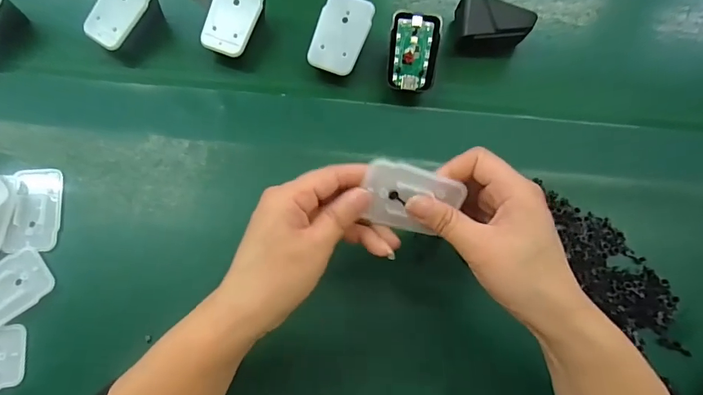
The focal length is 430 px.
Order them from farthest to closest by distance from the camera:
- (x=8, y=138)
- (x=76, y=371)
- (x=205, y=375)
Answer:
1. (x=8, y=138)
2. (x=76, y=371)
3. (x=205, y=375)

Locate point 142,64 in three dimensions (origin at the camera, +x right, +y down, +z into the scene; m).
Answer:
(-0.198, -0.127, 0.392)

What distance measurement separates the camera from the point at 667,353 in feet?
1.17

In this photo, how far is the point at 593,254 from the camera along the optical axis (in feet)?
1.21

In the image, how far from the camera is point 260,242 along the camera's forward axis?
9.29 inches

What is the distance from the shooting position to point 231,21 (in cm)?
37.1

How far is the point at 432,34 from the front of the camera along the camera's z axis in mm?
385

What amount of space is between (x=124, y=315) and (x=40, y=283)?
0.228 ft

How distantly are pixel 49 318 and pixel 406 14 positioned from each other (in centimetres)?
38.1

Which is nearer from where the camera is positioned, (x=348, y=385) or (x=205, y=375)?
(x=205, y=375)

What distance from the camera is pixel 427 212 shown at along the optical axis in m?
0.27

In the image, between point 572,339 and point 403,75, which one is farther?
point 403,75

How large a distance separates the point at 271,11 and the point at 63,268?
0.55 m

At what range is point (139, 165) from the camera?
0.35m

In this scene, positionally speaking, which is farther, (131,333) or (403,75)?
(403,75)

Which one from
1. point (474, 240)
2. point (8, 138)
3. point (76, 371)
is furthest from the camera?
point (8, 138)

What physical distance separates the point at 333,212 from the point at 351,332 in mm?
138

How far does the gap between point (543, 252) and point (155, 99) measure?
33.0cm

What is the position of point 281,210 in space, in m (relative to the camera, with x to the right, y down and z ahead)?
(-0.041, 0.007, 0.243)

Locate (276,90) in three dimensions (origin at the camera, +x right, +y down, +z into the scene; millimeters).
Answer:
(-70, -99, 393)

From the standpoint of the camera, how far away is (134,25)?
36.5 cm

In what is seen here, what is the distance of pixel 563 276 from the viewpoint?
0.26 m

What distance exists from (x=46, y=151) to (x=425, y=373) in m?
0.36
